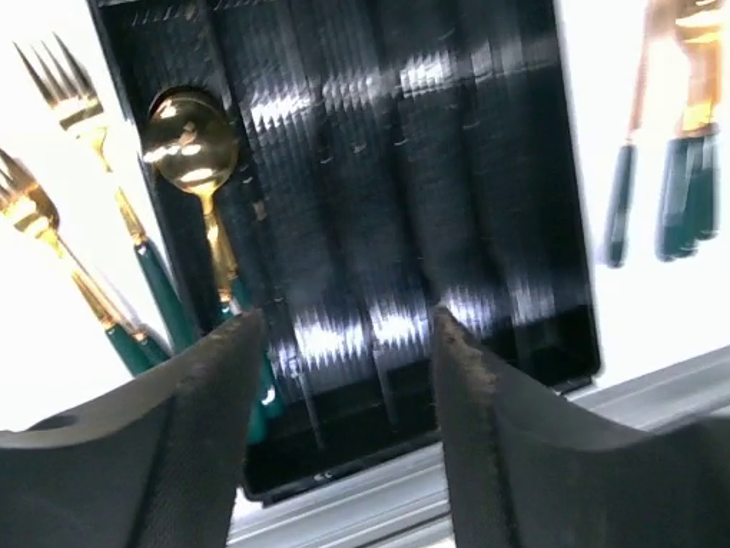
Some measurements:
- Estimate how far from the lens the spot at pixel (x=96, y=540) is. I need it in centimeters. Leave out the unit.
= 6.3
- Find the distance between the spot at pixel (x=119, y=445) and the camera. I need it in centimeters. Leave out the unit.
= 6.6
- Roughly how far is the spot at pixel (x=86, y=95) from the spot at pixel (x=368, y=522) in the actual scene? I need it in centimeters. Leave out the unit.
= 30.7
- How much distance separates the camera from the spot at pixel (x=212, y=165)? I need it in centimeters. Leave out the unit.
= 26.3
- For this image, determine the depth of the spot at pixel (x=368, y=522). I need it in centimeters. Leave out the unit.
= 37.7
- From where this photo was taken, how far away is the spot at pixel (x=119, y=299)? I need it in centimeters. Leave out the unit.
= 30.1
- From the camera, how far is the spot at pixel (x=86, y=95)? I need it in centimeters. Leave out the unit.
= 27.4
